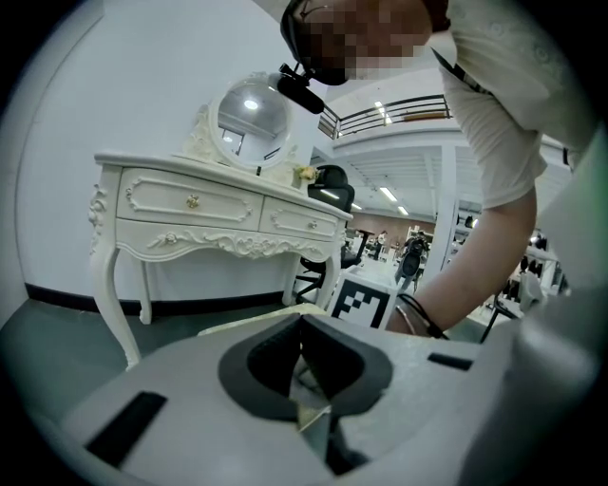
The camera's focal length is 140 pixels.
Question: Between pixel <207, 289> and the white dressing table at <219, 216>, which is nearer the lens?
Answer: the white dressing table at <219, 216>

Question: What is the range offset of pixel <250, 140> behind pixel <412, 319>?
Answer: roughly 57.6 cm

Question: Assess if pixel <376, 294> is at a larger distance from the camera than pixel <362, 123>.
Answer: no

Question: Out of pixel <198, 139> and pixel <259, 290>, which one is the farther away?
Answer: pixel <259, 290>

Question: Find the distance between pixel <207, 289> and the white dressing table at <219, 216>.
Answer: roughly 63.4 cm

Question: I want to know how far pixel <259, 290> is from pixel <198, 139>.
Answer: roughly 100.7 cm

